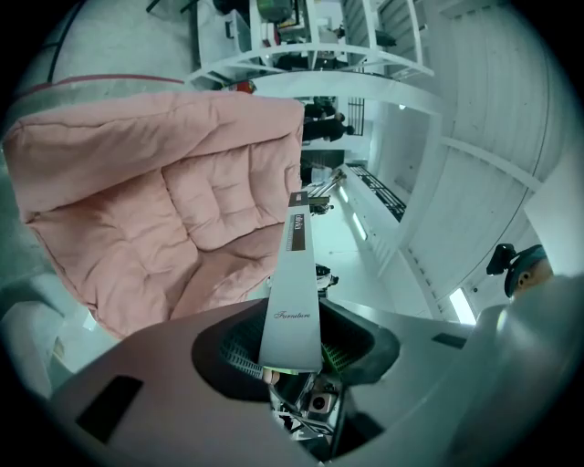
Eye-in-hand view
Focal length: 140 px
how much farther is the spot at column 359, row 186 compared to the spot at column 418, row 269
(Unit: m)
2.18
Which is at a greater distance from the camera, the spot at column 276, row 310 or the spot at column 233, row 162?
spot at column 233, row 162
Say the depth of the spot at column 362, row 268. (Unit: m)
3.24
Between the spot at column 362, row 268 and the spot at column 233, row 162, how far is it? (Unit: m)
3.63
